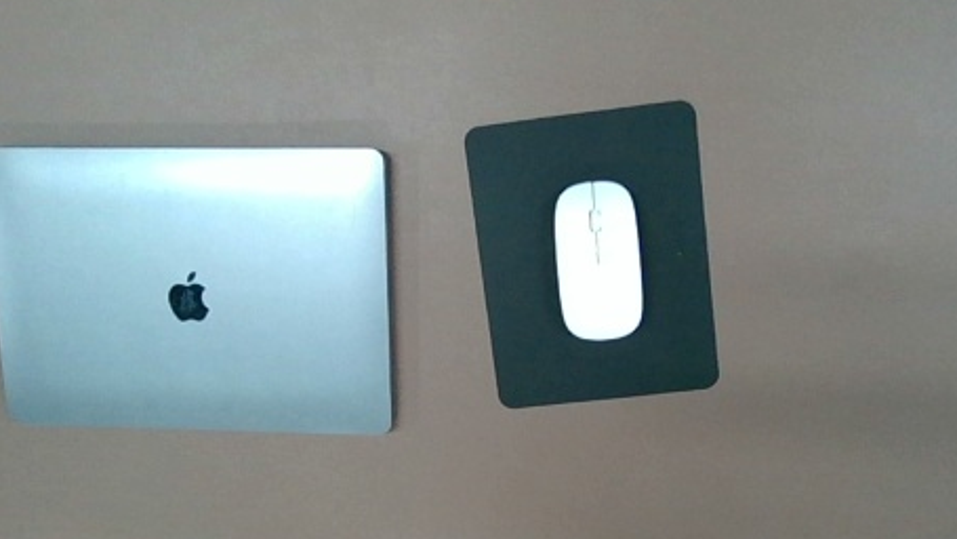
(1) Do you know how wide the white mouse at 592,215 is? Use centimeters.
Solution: The breadth of the white mouse at 592,215 is about 5.9 cm.
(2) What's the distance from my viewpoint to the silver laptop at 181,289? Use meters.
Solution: The range from the camera to the silver laptop at 181,289 is 0.605 m.
